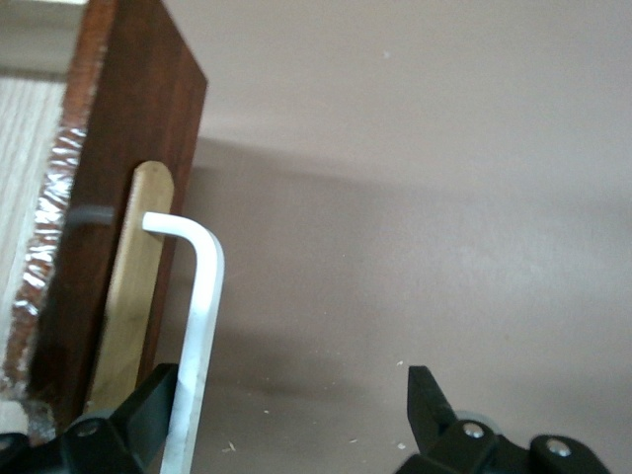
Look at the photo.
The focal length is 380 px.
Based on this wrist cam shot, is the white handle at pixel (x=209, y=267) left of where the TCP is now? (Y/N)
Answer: Y
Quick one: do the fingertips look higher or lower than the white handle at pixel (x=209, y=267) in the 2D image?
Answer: Lower.
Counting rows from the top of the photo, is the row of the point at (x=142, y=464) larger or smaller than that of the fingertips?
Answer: Larger.
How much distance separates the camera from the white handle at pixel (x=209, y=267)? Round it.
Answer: Roughly 0.15 m.
